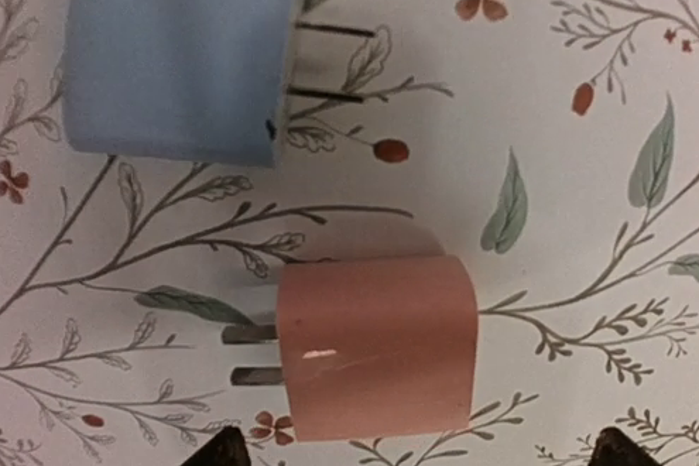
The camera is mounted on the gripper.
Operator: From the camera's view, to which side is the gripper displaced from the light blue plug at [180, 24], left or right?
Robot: Right.
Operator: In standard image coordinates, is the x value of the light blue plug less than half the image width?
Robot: Yes.
